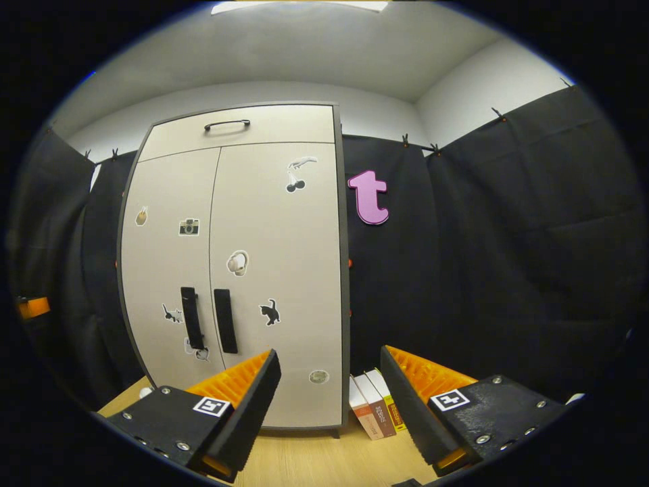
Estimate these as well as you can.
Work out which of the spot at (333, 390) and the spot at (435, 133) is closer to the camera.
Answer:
The spot at (333, 390)
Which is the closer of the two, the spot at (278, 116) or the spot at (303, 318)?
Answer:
The spot at (303, 318)
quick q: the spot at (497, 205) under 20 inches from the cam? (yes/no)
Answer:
No
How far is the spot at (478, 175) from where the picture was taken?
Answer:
About 31.2 inches
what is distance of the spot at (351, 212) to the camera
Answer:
About 35.3 inches
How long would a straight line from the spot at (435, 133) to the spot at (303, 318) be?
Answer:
About 86.8 inches
